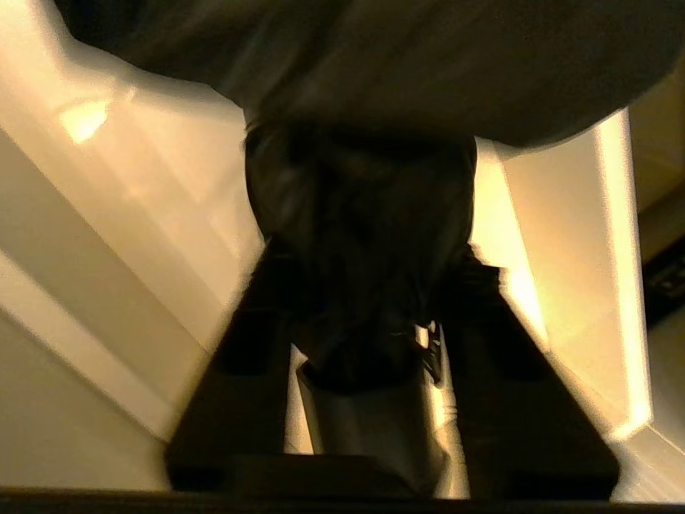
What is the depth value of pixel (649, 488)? around 11 inches
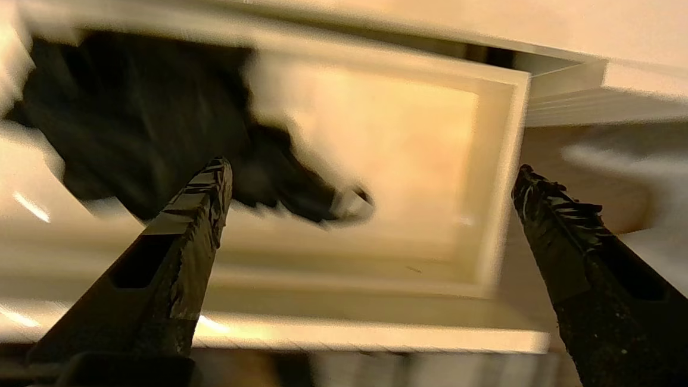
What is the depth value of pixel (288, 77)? around 14 inches
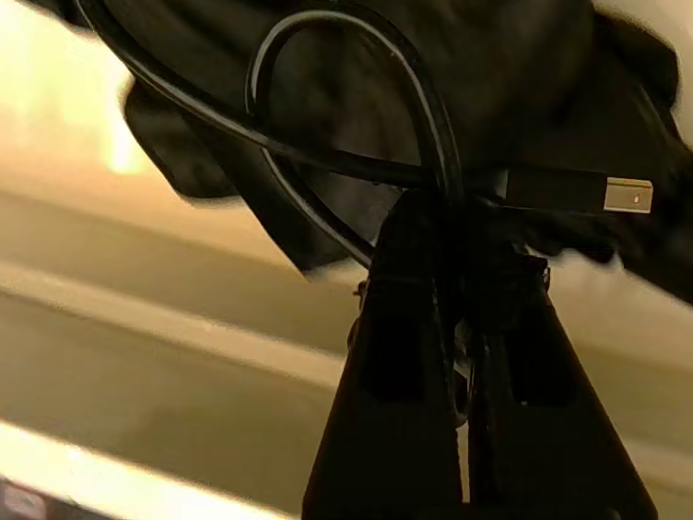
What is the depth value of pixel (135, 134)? around 8 inches
